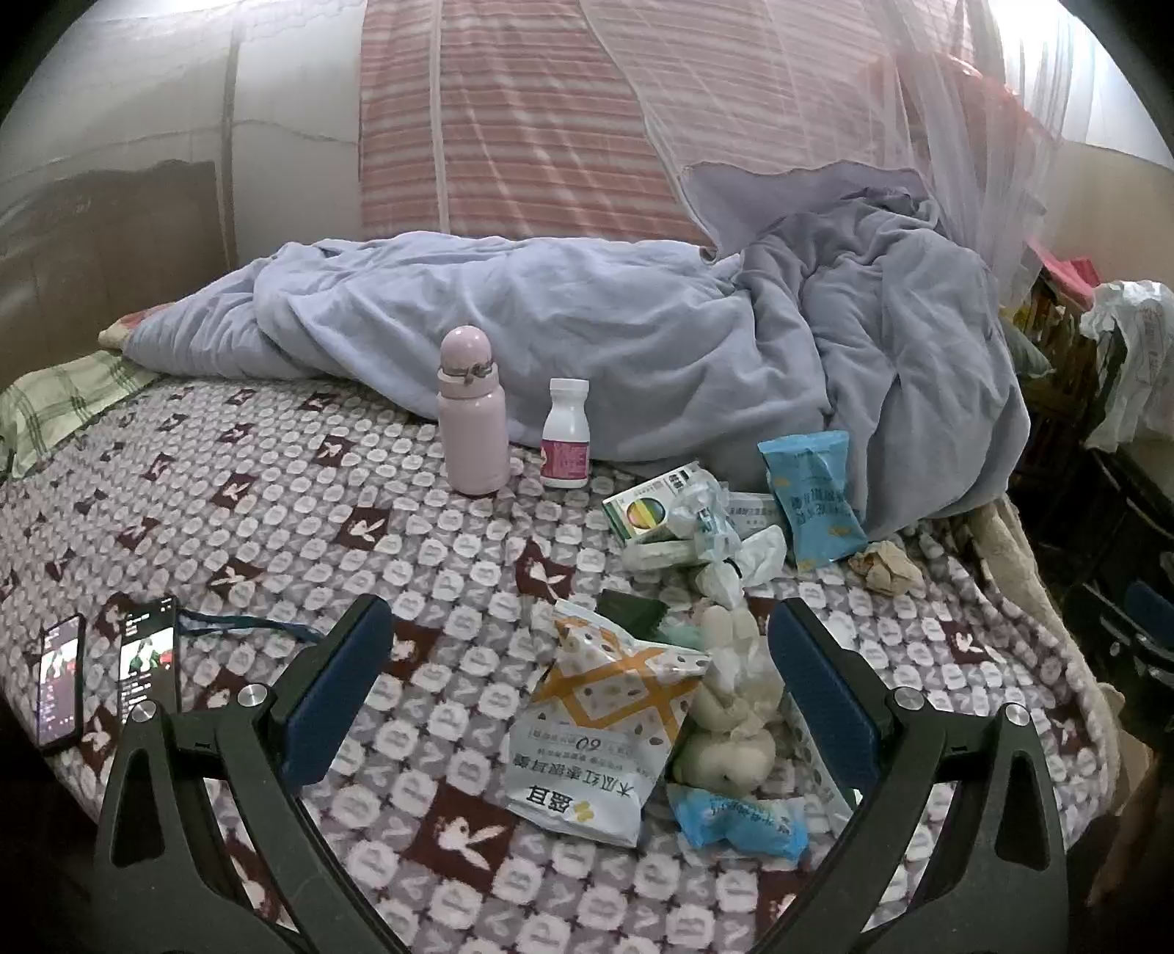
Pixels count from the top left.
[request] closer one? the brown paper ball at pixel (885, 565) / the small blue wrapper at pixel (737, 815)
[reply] The small blue wrapper, it seems.
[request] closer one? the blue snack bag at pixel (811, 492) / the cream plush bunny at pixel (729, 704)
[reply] The cream plush bunny, it seems.
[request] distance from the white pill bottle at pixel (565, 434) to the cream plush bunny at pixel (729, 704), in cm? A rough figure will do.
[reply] Around 30 centimetres.
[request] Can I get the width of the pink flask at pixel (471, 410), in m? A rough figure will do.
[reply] The pink flask at pixel (471, 410): about 0.06 metres.
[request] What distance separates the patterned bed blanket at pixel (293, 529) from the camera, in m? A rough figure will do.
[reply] 0.38 metres.
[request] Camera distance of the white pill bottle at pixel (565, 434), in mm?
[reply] Roughly 442 millimetres.
